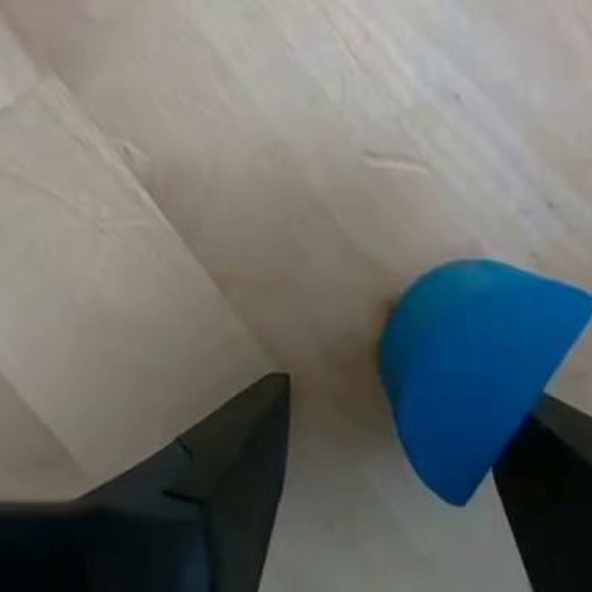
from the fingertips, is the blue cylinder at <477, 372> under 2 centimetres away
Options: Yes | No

No

